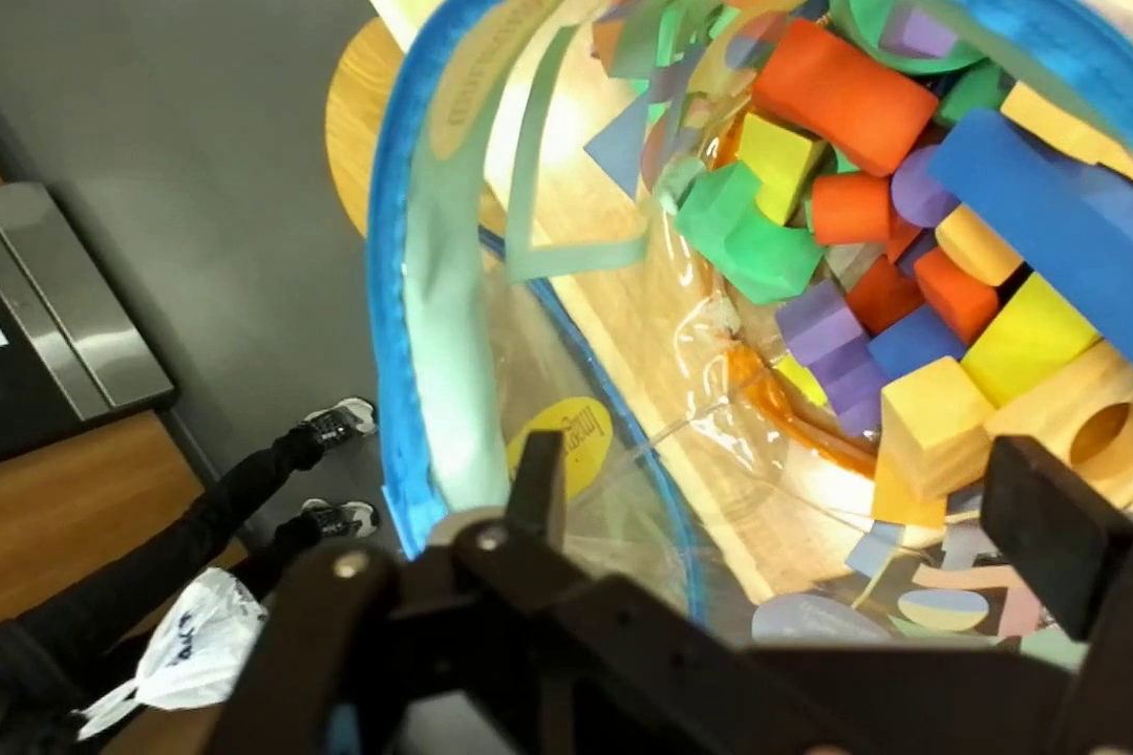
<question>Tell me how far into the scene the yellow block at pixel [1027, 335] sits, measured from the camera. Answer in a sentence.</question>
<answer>Its depth is about 33.7 cm.</answer>
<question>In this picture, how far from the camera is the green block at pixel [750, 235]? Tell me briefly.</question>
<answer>Depth: 43.4 cm.</answer>
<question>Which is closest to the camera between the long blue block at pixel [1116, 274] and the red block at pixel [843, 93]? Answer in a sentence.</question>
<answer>Pretty sure it's the long blue block.</answer>
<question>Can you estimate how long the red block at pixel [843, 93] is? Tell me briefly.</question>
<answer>Estimated 7.6 cm.</answer>
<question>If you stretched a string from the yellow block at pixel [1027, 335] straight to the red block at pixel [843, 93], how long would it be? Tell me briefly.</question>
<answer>roughly 13.4 cm</answer>
